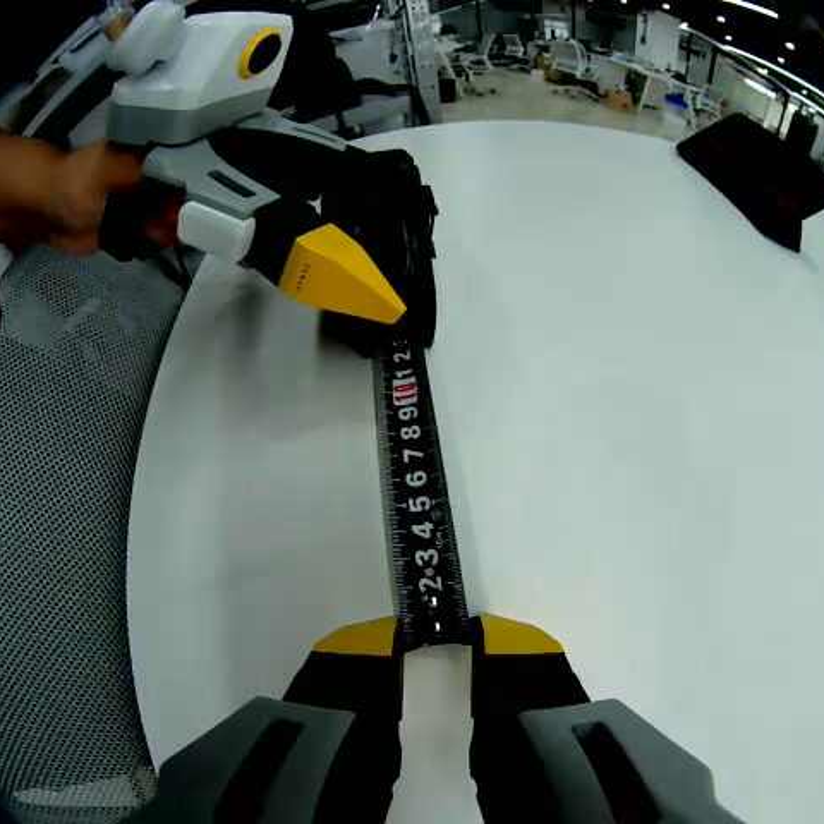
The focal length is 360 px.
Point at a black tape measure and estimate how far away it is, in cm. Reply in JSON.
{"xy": [431, 608], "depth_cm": 10.5}
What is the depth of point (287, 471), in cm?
15.9
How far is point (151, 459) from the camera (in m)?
0.172
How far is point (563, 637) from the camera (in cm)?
11.9
